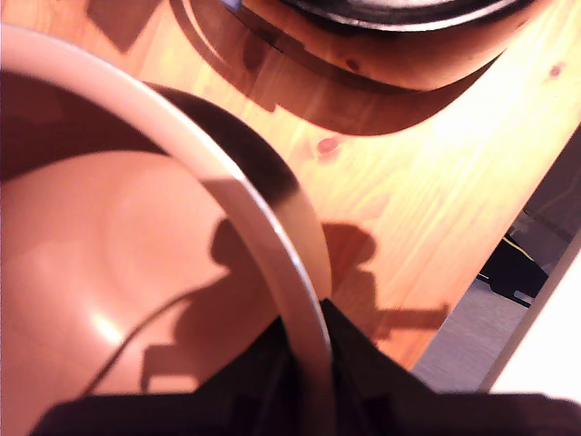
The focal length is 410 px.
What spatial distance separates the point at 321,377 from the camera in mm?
98

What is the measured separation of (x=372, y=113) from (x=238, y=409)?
0.273m

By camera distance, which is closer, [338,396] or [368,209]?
[338,396]

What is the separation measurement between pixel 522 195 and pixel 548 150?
3.5 centimetres

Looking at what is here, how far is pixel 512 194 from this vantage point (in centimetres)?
29.9

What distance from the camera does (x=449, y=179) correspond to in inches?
11.98

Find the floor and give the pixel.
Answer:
(462, 345)

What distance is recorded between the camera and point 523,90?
286 millimetres

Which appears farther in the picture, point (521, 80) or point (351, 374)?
point (521, 80)

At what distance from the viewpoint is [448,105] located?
0.970 feet

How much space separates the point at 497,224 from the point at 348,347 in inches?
9.85

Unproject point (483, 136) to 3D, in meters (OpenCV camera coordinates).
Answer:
(0.136, -0.057, 0.296)

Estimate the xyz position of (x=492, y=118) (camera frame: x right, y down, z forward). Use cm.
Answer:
(14.1, -6.9, 29.2)

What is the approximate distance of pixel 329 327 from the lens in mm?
109

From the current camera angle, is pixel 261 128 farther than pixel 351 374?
Yes

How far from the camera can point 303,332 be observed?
0.312 ft

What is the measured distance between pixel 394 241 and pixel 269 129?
13.0 centimetres

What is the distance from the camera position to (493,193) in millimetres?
301
